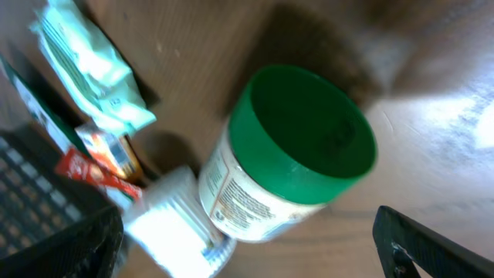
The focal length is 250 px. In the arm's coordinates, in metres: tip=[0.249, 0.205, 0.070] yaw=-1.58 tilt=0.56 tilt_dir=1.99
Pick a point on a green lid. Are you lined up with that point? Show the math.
Green lid: at (302, 141)
Where the gripper would land: (264, 198)
Offset right in the image ~ 0.009 m
Offset up in the image ~ 0.026 m
Image right, in the arm's axes = (cos(yaw), sin(yaw)) = (cos(-1.58), sin(-1.58)) = (-0.009, -1.000)
Image up, in the arm's axes = (-sin(yaw), cos(yaw)) = (1.000, -0.009)
Move = offset right * image right + offset up * image up = 0.009 * (-0.009, -1.000) + 0.026 * (1.000, -0.009) = (0.026, -0.009) m
Target = tip + move = (0.249, 0.205) + (0.026, -0.009) = (0.275, 0.196) m
Length of the move = sqrt(0.026**2 + (-0.009)**2) = 0.028 m
Lined up (within 0.02 m)? 0.028 >= 0.02, so no
